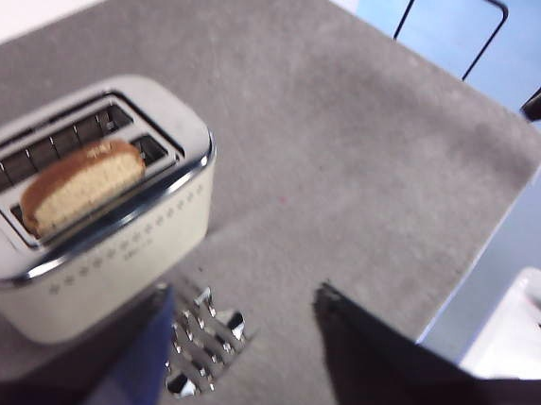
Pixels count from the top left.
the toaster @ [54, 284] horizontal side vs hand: left
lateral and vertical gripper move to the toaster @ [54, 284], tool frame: left: 0.158 m / down: 0.110 m
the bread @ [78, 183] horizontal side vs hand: left
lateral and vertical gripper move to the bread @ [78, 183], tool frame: left: 0.136 m / down: 0.029 m
